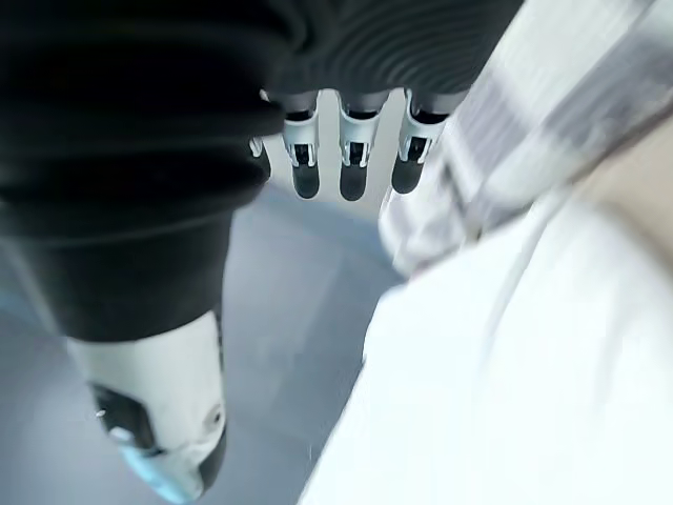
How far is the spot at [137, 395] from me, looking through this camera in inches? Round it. 3 inches
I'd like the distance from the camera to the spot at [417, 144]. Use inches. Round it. 6 inches
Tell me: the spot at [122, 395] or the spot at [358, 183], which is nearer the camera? the spot at [122, 395]
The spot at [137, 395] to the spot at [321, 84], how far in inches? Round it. 3 inches
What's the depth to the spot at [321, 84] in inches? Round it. 3 inches
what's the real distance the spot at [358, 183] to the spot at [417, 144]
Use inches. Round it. 2 inches
